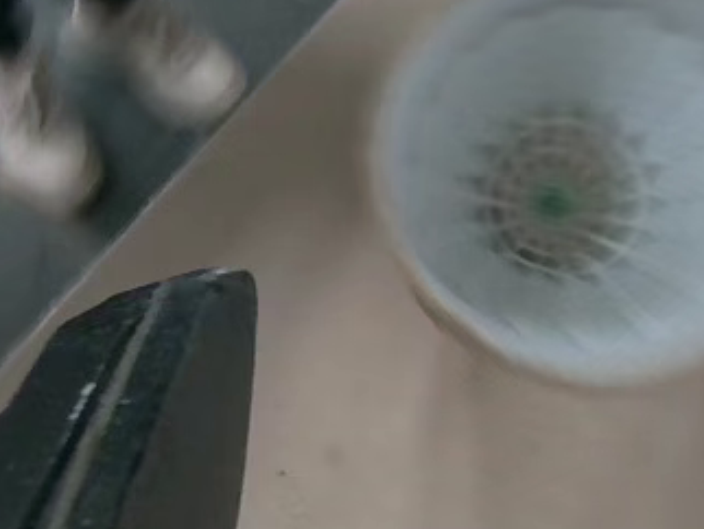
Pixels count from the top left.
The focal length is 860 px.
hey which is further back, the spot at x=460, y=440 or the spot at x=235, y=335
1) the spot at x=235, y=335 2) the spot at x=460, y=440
2)

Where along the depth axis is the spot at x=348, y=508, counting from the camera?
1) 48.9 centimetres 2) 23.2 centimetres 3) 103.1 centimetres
2)

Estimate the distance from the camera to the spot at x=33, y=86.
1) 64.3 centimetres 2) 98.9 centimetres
2)

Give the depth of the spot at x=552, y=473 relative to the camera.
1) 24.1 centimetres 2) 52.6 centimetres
1)

